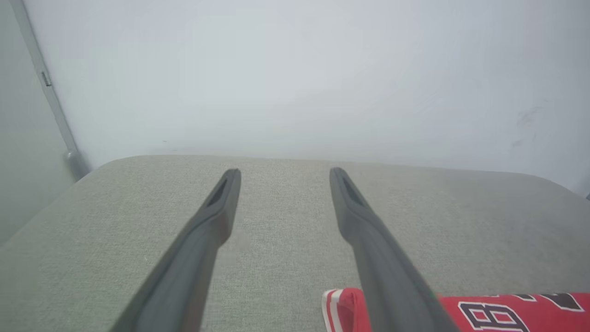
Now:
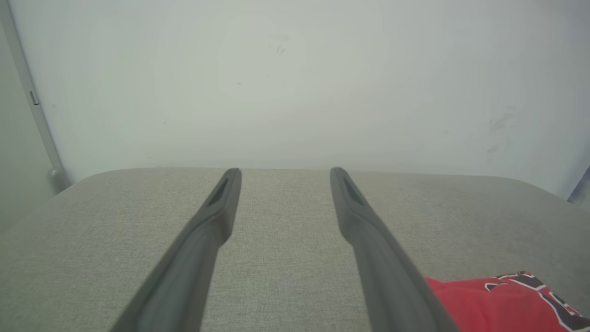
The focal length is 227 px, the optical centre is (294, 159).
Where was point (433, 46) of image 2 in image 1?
[468, 32]
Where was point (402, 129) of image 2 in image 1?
[426, 120]
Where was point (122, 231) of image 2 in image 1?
[148, 227]
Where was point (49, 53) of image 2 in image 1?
[60, 31]
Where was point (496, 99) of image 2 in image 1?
[528, 91]
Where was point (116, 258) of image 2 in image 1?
[144, 257]
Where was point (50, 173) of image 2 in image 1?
[65, 156]
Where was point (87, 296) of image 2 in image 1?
[118, 299]
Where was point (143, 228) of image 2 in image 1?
[168, 224]
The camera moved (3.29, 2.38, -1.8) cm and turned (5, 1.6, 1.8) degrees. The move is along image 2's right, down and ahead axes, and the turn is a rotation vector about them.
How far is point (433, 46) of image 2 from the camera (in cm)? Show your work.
In image 1: (468, 32)
Lens distortion: too large to triangulate
Estimated depth ≈ 60.5 cm
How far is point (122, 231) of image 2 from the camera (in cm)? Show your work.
In image 1: (148, 227)
Lens distortion: small
With the camera's turn undone = (148, 227) rotated by (-5, -1.6, -1.8) degrees = (137, 256)
Disparity in y = 256 − 231 = 25 px
Pixels from centre = 256 − 159 = 97 px
Depth = (focal length × move down − pixels from centre × move ahead) / disparity = (227 × 2.38 − 97 × (-1.8)) / 25 = (540.26 − (-174.6)) / 25 = 714.86 / 25 = 28.6 cm
